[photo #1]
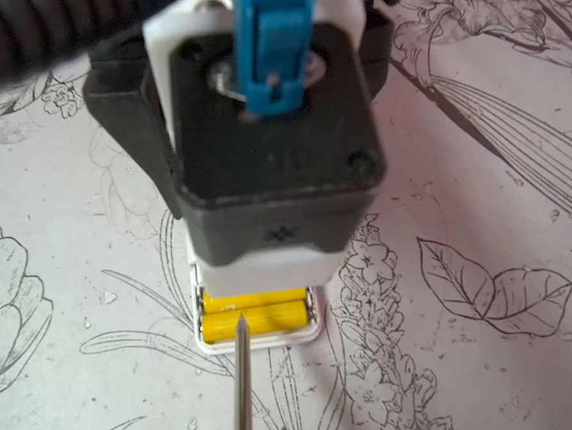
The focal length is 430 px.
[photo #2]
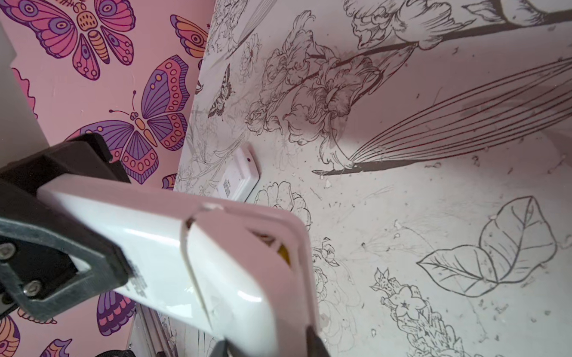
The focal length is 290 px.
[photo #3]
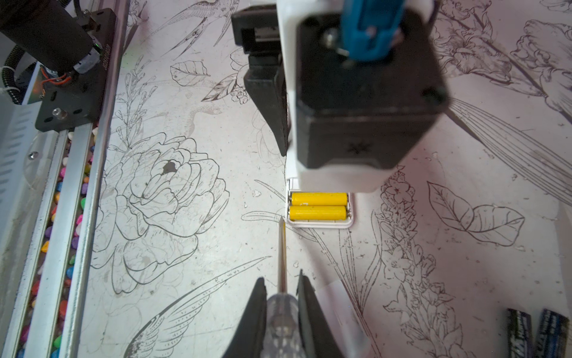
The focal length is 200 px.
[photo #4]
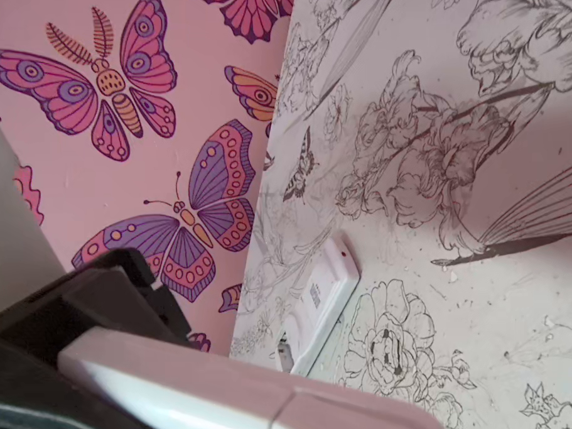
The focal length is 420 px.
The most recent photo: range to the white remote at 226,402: 9.9 centimetres
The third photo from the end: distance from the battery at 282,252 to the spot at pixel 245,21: 44.2 centimetres
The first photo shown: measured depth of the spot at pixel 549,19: 26.4 centimetres
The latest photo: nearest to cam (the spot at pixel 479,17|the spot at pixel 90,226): the spot at pixel 479,17
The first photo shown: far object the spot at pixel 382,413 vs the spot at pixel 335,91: the spot at pixel 382,413
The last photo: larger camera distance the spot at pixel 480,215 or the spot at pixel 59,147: the spot at pixel 59,147
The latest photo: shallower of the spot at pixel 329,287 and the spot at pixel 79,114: the spot at pixel 329,287
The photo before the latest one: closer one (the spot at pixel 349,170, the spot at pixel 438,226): the spot at pixel 349,170
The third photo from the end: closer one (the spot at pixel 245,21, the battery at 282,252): the battery at 282,252
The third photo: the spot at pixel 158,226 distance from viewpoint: 18.1 centimetres
